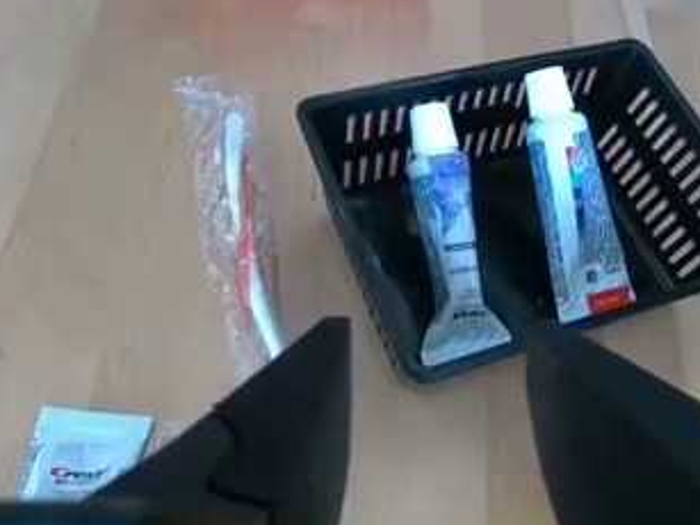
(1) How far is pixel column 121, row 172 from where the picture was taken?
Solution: 0.305 m
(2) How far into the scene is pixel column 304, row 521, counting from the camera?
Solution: 0.073 m
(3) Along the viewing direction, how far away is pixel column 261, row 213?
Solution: 0.304 m
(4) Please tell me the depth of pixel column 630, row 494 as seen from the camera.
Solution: 0.073 m
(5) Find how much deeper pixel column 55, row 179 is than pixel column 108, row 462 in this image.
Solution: 0.056 m
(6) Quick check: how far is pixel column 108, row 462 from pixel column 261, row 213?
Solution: 0.111 m
